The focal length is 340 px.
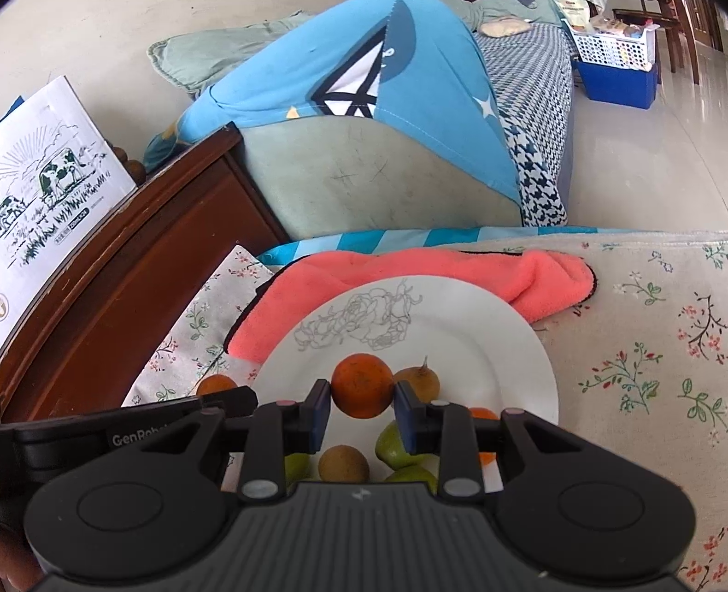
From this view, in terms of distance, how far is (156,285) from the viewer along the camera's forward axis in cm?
33.2

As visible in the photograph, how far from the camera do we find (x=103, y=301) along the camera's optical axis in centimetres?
28.1

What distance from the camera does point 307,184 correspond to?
0.392 meters

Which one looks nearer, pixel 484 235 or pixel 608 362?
pixel 608 362

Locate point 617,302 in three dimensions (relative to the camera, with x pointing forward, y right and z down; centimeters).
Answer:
(18.7, 17.2, 0.3)

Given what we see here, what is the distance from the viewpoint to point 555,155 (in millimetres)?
551

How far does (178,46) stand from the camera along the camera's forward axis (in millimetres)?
514

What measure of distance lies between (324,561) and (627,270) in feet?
0.861

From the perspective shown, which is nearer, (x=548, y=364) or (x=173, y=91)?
(x=548, y=364)

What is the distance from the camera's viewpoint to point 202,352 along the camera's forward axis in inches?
12.94

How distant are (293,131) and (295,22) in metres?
0.753

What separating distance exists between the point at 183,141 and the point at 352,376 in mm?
491

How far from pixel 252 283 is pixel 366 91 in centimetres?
24.7

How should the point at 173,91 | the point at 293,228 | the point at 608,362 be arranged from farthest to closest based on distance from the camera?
the point at 173,91 → the point at 293,228 → the point at 608,362

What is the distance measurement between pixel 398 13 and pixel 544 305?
242 millimetres

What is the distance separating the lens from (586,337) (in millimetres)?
182

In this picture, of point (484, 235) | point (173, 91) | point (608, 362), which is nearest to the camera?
point (608, 362)

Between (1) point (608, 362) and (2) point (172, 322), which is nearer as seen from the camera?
(1) point (608, 362)

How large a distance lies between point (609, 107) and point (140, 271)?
5.671 ft

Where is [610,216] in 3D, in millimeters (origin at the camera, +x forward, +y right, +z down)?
(671, 608, -200)

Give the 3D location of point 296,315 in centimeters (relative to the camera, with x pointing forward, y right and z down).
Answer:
(27.7, -5.5, 1.5)

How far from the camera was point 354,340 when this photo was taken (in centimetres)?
24.5

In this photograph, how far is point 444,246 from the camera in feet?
1.011
